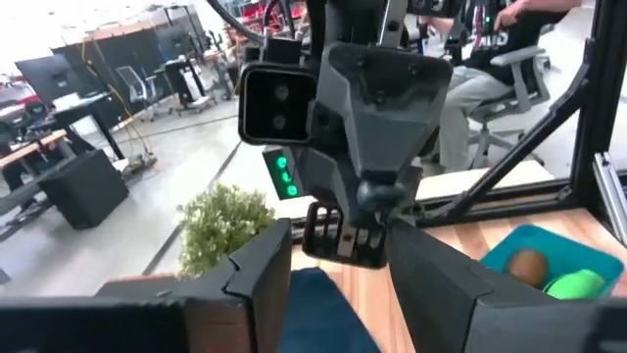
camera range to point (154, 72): 508.8 centimeters
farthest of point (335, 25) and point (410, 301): point (335, 25)
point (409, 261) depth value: 8.5 centimeters
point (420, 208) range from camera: 63.5 centimeters
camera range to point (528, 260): 45.3 centimeters
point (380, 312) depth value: 50.2 centimeters
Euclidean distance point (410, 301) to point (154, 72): 591.7 centimeters
